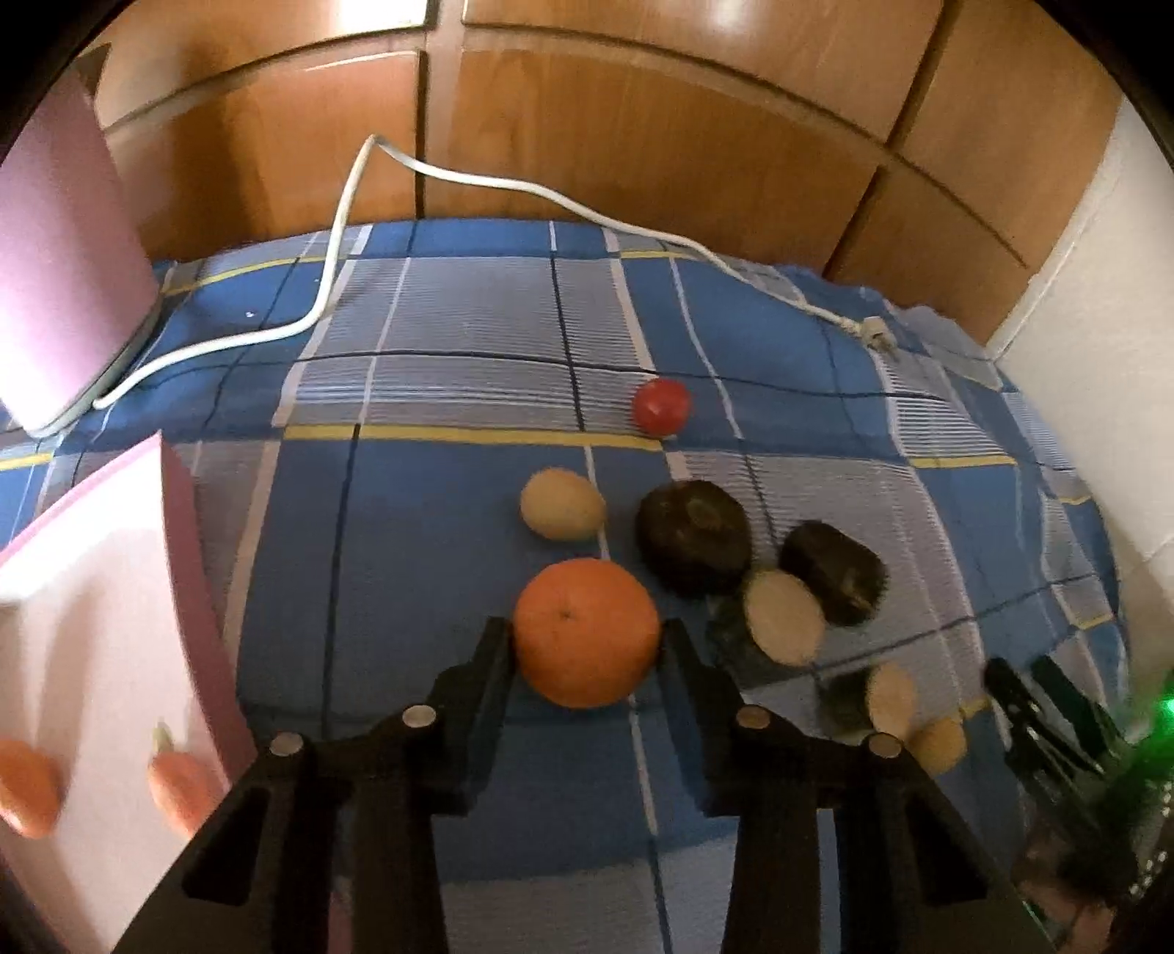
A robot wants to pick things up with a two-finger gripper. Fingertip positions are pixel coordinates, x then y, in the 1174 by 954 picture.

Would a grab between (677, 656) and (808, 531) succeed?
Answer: Yes

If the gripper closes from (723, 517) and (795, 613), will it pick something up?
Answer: No

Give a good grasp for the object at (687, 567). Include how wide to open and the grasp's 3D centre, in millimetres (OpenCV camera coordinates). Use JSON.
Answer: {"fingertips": [[692, 473], [824, 661]], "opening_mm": 90, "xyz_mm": [66, 20, 159]}

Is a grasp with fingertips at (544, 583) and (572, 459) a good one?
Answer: Yes

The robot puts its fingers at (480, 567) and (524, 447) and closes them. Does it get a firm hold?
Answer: No

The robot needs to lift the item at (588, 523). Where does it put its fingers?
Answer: [[527, 562], [588, 476]]

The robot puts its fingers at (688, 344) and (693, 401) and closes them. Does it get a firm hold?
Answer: No

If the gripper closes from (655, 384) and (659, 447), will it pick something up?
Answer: Yes

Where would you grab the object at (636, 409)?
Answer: [[581, 393], [726, 433]]

